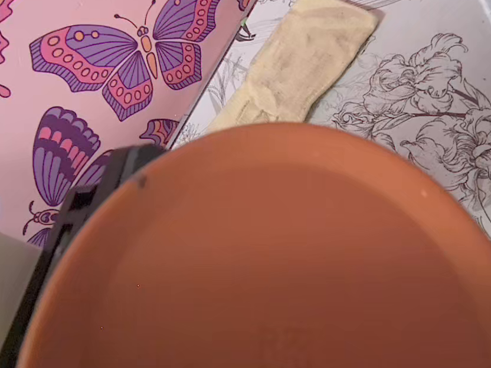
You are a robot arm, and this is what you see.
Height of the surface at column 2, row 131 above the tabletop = 179 mm.
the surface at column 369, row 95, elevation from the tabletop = 0 mm.
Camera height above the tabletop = 338 mm.
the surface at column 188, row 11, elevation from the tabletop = 43 mm.
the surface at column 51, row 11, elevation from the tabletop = 200 mm.
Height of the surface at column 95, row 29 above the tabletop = 145 mm.
